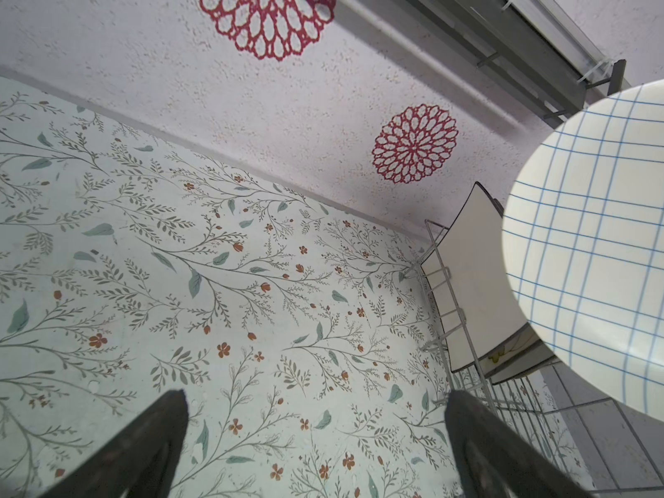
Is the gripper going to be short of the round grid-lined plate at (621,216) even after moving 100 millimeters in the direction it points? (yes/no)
yes

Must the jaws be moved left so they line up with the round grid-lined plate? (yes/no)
no

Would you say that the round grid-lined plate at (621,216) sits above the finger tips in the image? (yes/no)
yes

